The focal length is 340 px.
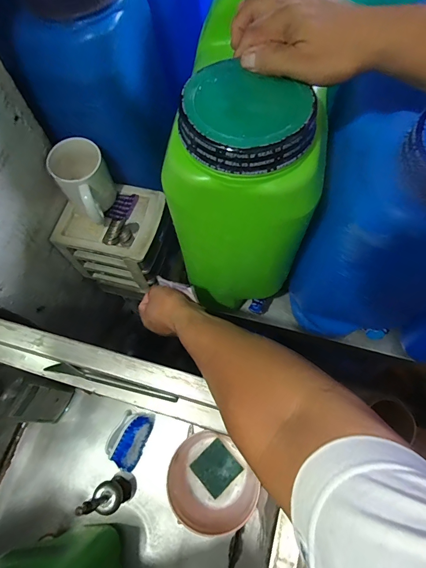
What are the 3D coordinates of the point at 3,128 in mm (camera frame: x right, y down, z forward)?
(-273, -202, 442)

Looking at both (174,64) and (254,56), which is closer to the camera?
(254,56)

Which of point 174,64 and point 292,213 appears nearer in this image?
point 292,213

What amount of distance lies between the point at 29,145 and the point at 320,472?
0.54 metres

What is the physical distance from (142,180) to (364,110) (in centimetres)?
38.2

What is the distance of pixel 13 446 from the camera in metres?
0.77

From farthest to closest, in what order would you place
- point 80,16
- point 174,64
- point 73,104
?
point 174,64, point 73,104, point 80,16

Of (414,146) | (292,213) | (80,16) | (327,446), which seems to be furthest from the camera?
(80,16)

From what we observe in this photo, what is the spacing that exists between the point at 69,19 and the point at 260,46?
257 millimetres

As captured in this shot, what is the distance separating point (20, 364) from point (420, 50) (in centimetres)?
51.8

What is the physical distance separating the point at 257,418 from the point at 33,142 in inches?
19.34

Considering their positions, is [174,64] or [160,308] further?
[174,64]

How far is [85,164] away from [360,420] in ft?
1.71

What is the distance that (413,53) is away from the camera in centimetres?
25.5

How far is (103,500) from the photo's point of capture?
637 mm

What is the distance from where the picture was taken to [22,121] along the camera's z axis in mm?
464

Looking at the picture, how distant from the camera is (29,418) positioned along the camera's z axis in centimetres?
69.5

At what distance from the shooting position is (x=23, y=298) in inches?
22.03

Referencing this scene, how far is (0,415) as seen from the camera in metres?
0.68

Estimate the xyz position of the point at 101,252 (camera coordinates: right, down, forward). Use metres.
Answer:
(-0.187, -0.054, 0.569)

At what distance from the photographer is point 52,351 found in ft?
1.34

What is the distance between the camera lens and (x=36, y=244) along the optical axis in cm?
55.8

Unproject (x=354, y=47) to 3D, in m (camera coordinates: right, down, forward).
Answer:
(0.112, -0.187, 0.269)
